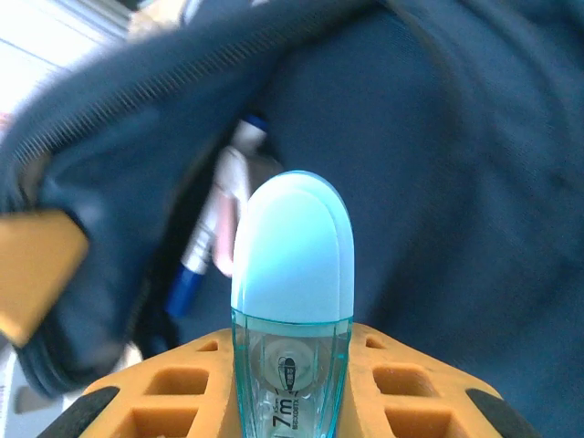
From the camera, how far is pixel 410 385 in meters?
0.073

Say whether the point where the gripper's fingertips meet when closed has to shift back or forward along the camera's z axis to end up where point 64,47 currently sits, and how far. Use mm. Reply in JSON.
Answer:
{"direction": "forward", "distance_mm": 474}

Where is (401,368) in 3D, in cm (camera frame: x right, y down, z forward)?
(2.2, 3.0, 7.1)

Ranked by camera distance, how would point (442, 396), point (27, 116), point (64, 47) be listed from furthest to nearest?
point (64, 47) → point (27, 116) → point (442, 396)

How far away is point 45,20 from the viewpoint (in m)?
0.546

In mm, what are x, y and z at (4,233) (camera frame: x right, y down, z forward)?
(-93, 5, 113)

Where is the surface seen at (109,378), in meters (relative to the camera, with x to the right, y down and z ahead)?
(-0.035, 0.030, 0.067)

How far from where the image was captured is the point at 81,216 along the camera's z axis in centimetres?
13.3

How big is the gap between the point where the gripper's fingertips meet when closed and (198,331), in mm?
155

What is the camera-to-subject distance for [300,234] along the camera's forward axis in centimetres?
7.5

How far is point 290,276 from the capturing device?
0.074m

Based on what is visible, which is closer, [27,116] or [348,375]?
[348,375]

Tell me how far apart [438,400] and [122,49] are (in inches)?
5.13

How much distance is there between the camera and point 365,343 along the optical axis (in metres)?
0.082

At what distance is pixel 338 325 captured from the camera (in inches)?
2.96

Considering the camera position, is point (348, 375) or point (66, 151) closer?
point (348, 375)

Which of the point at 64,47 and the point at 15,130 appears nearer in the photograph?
the point at 15,130

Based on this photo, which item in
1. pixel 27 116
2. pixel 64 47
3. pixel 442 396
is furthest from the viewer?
pixel 64 47

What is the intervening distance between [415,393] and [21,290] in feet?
0.397

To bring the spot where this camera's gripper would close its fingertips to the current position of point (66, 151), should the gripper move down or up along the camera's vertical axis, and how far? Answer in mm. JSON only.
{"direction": "up", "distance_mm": 58}

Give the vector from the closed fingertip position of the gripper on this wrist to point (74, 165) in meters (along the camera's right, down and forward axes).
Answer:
(-0.076, -0.054, 0.028)

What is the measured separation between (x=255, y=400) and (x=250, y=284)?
25 millimetres

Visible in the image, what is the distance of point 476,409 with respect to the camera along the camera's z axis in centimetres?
5.7

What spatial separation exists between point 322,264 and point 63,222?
0.344 ft

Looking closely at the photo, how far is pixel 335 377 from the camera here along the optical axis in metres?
0.077

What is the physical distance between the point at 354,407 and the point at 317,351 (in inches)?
0.64

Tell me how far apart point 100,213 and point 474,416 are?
0.448 feet
